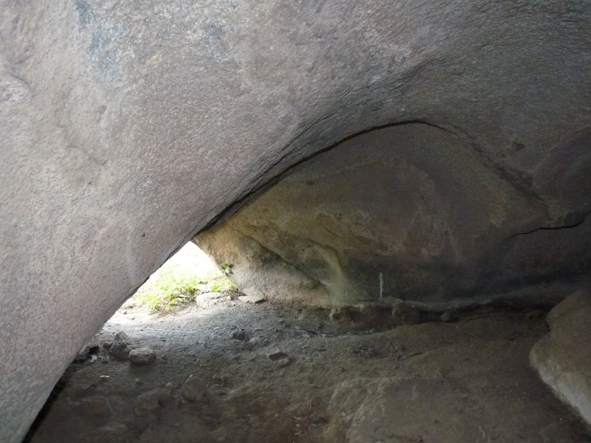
Please report the distance between the lens and the weathered rock located at x=151, y=401.
A: 2.48 m
B: 3.62 m
B: 3.62 m
Q: distance between the weathered rock located at x=151, y=401 and the spot at pixel x=260, y=261?
A: 3.29 m
B: 1.18 m
C: 2.34 m
D: 1.66 m
D: 1.66 m
Which is further off, the spot at pixel x=262, y=379 or the spot at pixel x=260, y=261?
A: the spot at pixel x=260, y=261
B: the spot at pixel x=262, y=379
A: the spot at pixel x=260, y=261
